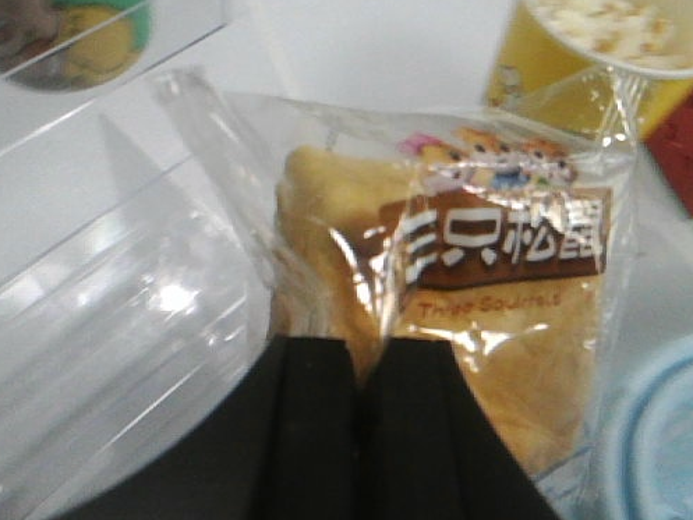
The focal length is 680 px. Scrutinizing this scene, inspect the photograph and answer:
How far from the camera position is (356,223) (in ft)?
0.418

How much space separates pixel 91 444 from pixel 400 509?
358 mm

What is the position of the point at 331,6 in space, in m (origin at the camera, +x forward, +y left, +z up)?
(0.585, 0.013, 0.219)

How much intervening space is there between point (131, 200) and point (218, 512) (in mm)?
429

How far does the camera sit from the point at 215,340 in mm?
430

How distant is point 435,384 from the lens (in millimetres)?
102

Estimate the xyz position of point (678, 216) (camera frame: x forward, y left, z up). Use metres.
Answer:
(0.497, -0.243, 0.032)

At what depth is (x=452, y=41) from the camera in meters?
0.577

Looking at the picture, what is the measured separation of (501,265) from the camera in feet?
0.446

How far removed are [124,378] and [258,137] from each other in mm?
289

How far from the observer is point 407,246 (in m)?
0.128

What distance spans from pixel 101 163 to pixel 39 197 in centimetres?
4.6

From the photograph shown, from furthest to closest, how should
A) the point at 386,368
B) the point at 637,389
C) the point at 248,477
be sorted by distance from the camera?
the point at 637,389 > the point at 386,368 > the point at 248,477

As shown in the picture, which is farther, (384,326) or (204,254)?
(204,254)

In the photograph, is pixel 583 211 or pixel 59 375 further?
pixel 59 375

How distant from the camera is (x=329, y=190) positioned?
132mm

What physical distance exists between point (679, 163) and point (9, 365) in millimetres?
457

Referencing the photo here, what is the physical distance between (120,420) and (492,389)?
1.031 ft

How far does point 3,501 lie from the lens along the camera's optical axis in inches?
14.72

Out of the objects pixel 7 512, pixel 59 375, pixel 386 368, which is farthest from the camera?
pixel 59 375

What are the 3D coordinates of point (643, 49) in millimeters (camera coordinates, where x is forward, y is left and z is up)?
(353, -155, 110)

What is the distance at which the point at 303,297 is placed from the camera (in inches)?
5.30

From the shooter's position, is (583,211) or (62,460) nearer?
(583,211)
